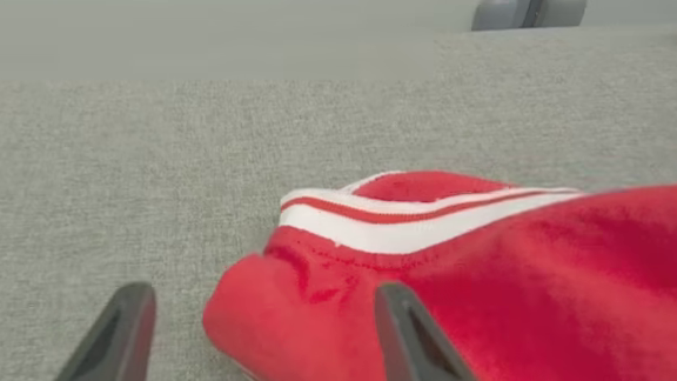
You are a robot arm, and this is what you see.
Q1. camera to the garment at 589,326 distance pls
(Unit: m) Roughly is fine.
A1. It's roughly 0.13 m from the lens.

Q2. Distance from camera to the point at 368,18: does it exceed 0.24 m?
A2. Yes.

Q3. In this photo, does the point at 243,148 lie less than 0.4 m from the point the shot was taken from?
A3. Yes.

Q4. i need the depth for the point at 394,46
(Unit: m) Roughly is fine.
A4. It's about 0.30 m away.

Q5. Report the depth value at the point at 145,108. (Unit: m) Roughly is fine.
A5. Depth: 0.25 m.

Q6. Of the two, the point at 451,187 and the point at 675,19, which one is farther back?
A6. The point at 675,19 is the more distant one.

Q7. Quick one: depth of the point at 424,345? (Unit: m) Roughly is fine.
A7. I'd say 0.09 m.

